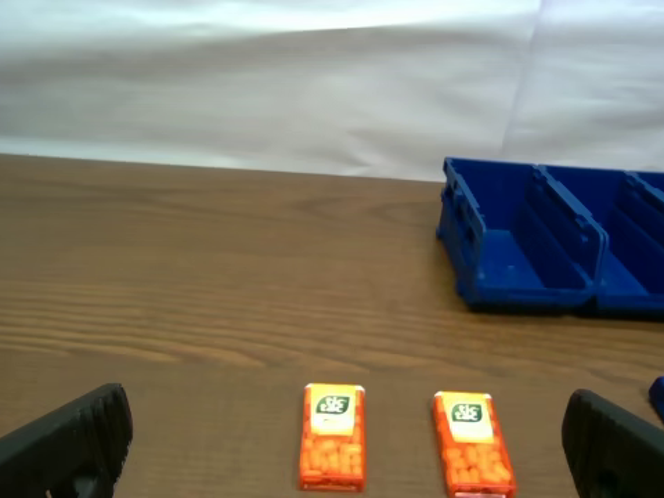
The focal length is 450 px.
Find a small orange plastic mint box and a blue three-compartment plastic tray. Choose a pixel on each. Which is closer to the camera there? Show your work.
Small orange plastic mint box: at (334, 437), depth ≈ 25.9 cm
Blue three-compartment plastic tray: at (606, 241), depth ≈ 34.8 cm
Comparison: 25.9 < 34.8
Answer: small orange plastic mint box
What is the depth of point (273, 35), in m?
0.521
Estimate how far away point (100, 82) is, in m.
0.556
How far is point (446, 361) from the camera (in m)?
0.333
